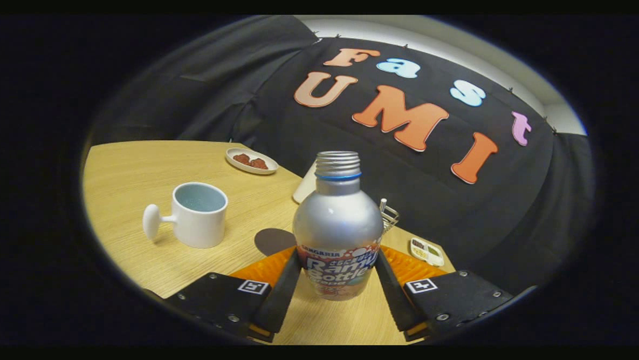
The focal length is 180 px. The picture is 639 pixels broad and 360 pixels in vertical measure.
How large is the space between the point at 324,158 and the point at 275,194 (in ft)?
1.307

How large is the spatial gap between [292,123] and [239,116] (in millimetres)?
271

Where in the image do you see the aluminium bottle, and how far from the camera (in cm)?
(337, 226), 9.8 cm

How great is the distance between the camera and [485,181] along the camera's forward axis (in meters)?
0.503

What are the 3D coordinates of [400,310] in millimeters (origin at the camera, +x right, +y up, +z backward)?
(41, -79, -61)

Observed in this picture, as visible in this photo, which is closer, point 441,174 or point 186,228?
point 186,228

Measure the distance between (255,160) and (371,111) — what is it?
493mm

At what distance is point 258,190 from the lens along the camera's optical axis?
452 mm

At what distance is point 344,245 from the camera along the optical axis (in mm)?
97

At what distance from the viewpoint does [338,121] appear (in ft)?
2.292

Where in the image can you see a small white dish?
(251, 161)

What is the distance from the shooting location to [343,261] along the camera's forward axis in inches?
4.01

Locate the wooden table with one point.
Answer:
(129,169)

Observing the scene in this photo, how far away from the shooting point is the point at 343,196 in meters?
0.106

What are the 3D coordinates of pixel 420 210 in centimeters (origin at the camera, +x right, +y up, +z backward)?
(42.3, -14.5, -64.4)

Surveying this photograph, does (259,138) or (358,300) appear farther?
(259,138)

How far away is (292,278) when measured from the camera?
108mm

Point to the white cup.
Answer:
(199, 214)

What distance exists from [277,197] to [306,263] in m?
0.370

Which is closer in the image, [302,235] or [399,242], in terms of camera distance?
[302,235]

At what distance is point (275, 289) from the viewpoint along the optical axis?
77 mm
